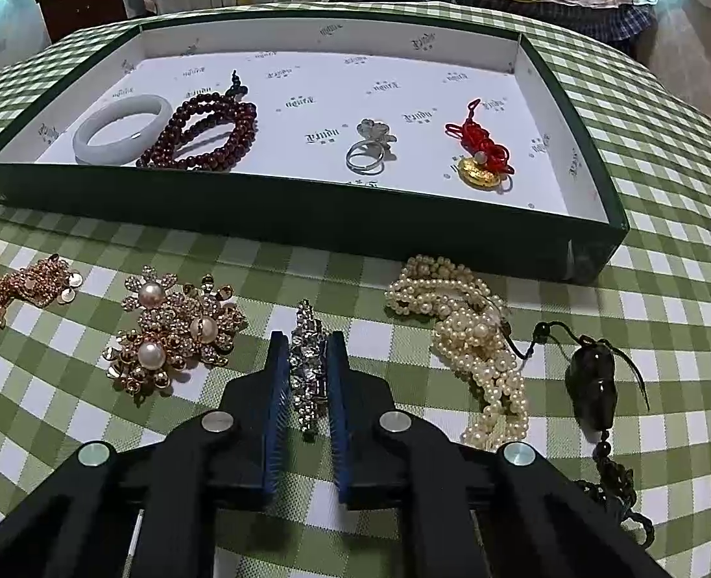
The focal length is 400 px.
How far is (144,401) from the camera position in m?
0.119

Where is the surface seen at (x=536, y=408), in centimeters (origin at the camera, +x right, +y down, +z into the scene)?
(6.3, 4.2, 12.3)

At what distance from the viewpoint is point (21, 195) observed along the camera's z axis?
160 millimetres

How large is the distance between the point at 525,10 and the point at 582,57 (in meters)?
0.557

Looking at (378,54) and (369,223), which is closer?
(369,223)

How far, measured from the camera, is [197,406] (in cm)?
12.0

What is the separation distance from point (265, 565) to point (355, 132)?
0.662ft

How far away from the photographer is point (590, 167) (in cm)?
15.6

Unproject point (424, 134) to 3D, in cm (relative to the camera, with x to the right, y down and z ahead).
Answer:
(4.0, -8.4, 20.8)

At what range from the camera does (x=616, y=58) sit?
38.9 cm

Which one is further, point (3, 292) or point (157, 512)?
point (3, 292)

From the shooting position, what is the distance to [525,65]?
23.7cm

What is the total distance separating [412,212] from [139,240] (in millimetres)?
119

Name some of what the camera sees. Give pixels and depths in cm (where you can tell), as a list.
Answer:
- gold charm (482, 151): 18.0 cm
- dark cord (593, 380)
- green-and-white checked tablecloth (697, 282)

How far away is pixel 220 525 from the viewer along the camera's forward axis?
97 millimetres

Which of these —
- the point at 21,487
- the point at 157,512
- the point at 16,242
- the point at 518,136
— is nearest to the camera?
the point at 157,512

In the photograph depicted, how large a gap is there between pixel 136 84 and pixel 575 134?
31.0cm

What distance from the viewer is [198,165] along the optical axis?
0.179 metres
